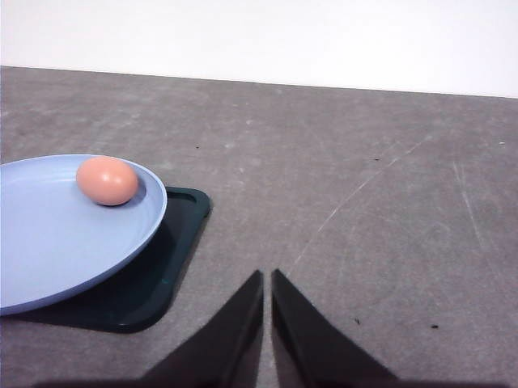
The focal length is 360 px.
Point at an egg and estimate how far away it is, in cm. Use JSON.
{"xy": [108, 180], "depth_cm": 31.8}
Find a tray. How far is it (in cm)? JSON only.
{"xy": [174, 243], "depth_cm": 30.6}
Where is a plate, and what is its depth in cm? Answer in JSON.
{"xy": [57, 243], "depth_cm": 29.7}
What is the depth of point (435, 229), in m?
0.344
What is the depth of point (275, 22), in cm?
64.1
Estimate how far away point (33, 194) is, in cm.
34.4
